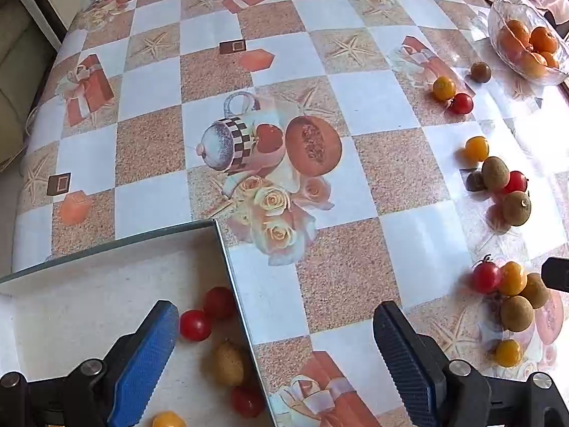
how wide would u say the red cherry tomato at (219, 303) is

19 millimetres

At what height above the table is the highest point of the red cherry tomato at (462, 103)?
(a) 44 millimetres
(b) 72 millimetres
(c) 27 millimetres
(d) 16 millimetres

d

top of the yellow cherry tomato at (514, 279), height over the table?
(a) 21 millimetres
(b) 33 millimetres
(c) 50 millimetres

a

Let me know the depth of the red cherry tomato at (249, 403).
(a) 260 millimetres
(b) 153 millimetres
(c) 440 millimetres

b

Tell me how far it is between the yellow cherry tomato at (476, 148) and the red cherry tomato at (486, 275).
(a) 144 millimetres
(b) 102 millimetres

b

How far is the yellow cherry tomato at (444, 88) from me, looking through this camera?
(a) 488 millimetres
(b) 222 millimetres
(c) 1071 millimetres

b

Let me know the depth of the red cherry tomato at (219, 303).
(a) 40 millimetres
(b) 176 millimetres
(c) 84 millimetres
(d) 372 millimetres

b

